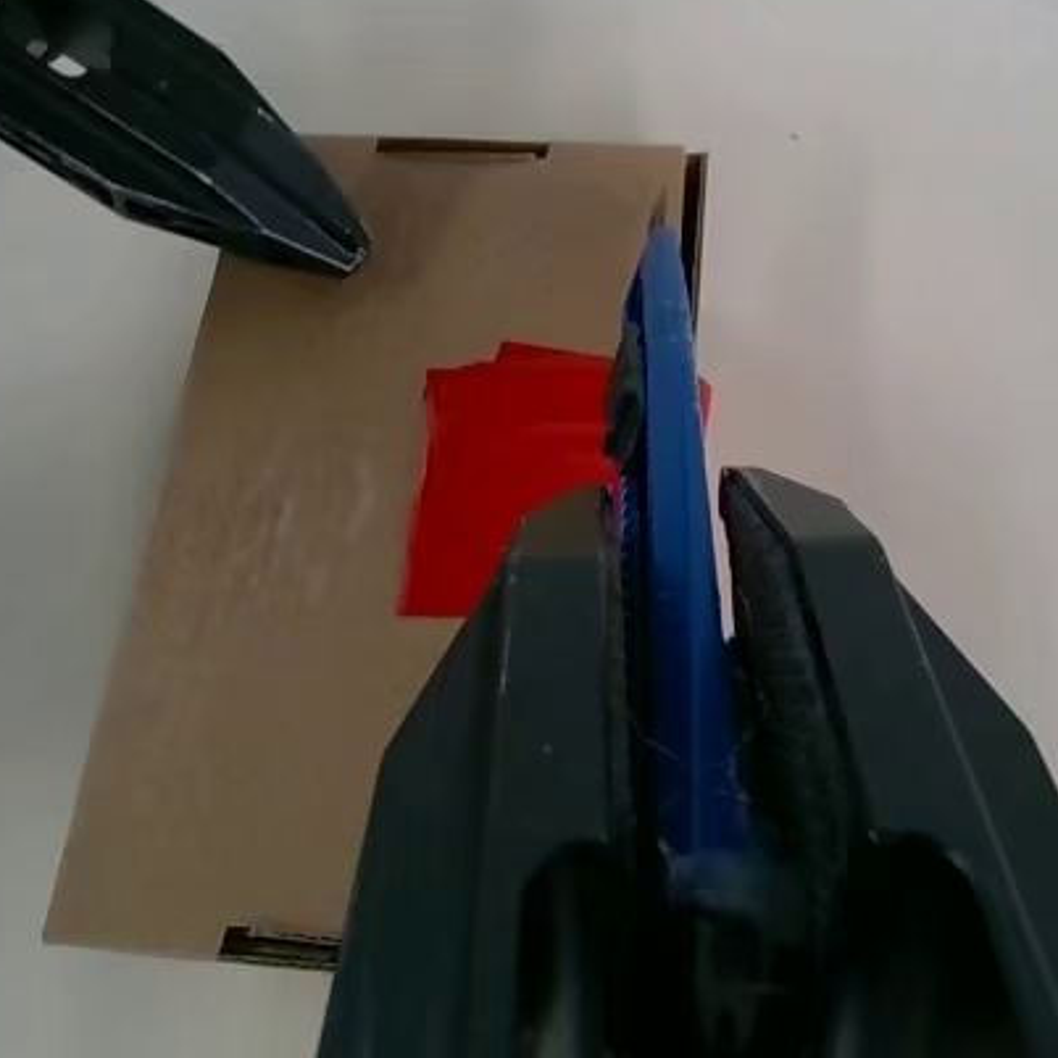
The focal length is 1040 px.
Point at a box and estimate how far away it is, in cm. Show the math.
Location: (272, 669)
Edges: (96, 947), (527, 145)
Apparent size = √((527 - 96)² + (947 - 145)²) = 910 px
Actual size ≈ 15.0 cm
Depth = focal length × actual size / apparent size = 1040 × 15.0 / 910 = 17.1 cm
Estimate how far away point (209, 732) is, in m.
0.15
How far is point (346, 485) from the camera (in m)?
0.17
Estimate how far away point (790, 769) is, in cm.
6.5
